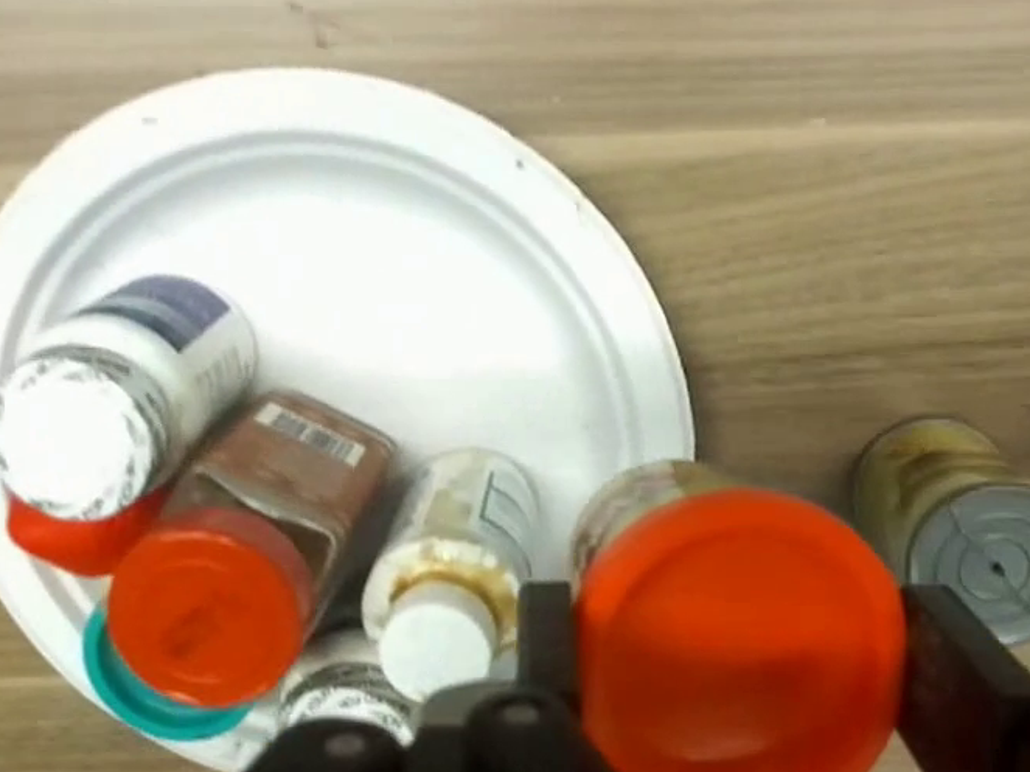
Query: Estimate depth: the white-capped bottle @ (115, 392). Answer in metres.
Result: 0.258 m
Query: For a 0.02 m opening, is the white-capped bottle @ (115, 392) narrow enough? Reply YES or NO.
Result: NO
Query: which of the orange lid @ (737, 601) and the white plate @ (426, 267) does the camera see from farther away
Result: the white plate
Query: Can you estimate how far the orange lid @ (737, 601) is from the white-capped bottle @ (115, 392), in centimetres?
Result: 16.4 cm
